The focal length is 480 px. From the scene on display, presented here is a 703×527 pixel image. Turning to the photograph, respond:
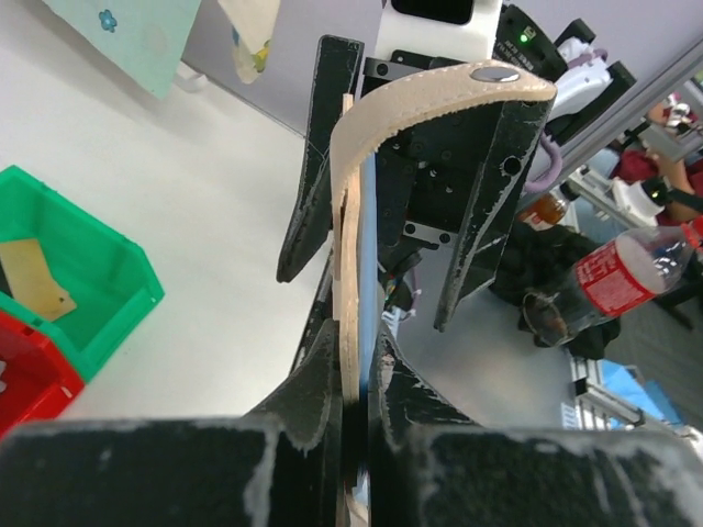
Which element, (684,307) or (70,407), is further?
(684,307)

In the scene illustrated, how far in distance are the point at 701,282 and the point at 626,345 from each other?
1.288 m

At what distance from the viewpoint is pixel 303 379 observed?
0.308 feet

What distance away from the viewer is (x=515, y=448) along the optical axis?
0.105 feet

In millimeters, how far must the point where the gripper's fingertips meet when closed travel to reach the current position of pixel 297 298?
497

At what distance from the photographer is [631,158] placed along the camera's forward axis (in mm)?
1523

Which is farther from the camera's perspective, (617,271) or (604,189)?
(604,189)

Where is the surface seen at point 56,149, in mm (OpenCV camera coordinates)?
(-355, -137, 577)

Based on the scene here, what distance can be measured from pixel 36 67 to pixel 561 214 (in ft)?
2.959

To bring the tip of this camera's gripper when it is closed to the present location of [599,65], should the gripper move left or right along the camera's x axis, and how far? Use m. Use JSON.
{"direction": "right", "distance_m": 0.250}

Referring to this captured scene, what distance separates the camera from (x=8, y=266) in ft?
1.535

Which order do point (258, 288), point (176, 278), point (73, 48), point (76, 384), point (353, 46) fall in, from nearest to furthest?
point (353, 46)
point (76, 384)
point (176, 278)
point (258, 288)
point (73, 48)

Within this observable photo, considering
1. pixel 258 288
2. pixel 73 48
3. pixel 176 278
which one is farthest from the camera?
pixel 73 48

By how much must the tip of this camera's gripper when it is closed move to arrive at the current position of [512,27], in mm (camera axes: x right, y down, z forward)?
(94, -160, 131)

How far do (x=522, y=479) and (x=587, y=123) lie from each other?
0.580 metres

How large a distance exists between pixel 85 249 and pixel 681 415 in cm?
305.8

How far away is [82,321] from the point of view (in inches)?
19.09

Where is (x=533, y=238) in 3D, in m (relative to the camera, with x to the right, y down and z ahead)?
(0.345, -0.047, 0.891)

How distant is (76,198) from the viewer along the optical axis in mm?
556

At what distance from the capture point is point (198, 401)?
1.646 ft

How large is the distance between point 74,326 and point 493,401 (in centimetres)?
56.9

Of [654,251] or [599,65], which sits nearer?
[599,65]

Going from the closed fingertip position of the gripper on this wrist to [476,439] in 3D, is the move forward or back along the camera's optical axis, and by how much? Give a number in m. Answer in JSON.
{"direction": "back", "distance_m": 0.117}

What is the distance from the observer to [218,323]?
561 millimetres

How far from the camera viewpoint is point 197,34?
810mm

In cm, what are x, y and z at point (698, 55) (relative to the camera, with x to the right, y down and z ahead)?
(50.1, -30.1, 66.8)

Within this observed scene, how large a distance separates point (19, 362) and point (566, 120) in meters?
0.596
